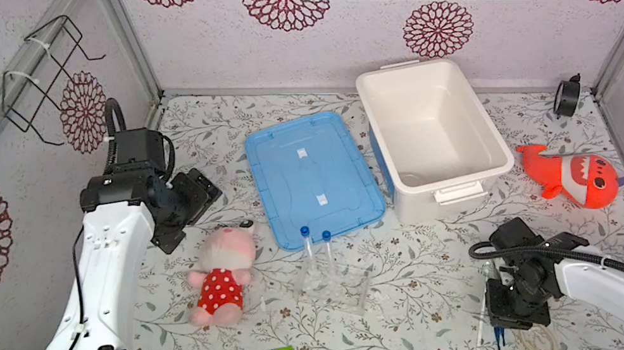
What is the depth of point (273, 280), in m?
0.913
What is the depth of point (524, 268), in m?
0.665
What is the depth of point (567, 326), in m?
0.858
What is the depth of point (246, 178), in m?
1.067
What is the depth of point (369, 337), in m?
0.847
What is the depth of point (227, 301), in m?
0.828
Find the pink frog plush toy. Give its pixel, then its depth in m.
(223, 275), 0.857 m
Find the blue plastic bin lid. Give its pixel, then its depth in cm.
(311, 182), 103.5 cm
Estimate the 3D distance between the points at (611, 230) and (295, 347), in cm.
67.8
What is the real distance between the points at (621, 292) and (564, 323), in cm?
38.0
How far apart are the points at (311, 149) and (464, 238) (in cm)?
40.4
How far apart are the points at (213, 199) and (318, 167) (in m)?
0.362
